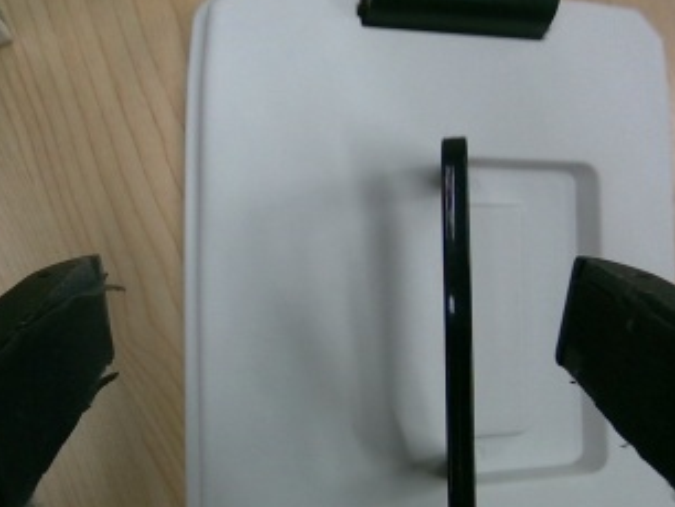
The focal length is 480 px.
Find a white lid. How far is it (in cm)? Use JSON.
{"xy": [314, 256], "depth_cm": 15.3}
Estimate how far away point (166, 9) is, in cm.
17.6
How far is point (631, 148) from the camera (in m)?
0.174
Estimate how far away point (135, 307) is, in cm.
17.0
